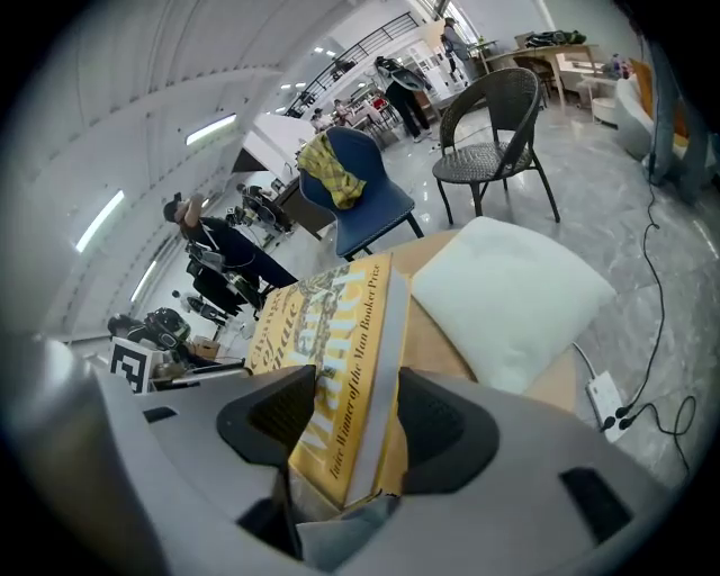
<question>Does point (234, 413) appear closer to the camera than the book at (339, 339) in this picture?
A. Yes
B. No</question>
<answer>A.</answer>
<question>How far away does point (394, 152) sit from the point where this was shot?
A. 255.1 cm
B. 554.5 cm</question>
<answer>A.</answer>
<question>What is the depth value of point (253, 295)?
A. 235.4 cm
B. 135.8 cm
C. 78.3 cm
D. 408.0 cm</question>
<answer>B.</answer>
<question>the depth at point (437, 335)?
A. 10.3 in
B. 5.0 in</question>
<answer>A.</answer>
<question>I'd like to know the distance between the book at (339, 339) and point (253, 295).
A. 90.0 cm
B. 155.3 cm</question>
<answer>B.</answer>
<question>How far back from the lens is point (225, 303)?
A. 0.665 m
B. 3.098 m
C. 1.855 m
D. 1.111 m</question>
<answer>C.</answer>
